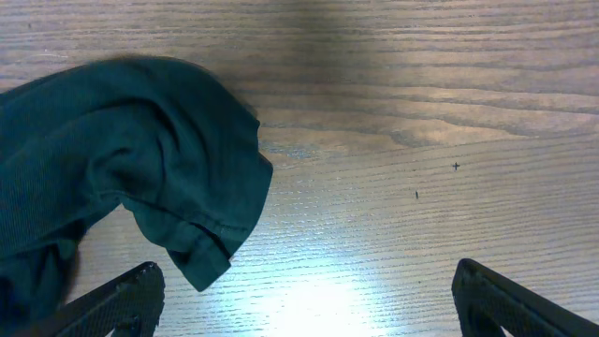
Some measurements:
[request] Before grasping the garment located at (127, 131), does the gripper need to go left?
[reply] Yes
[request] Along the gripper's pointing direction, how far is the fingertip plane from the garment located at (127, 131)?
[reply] 10.7 centimeters
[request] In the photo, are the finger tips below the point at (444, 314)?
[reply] No
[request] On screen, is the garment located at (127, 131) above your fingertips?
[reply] Yes
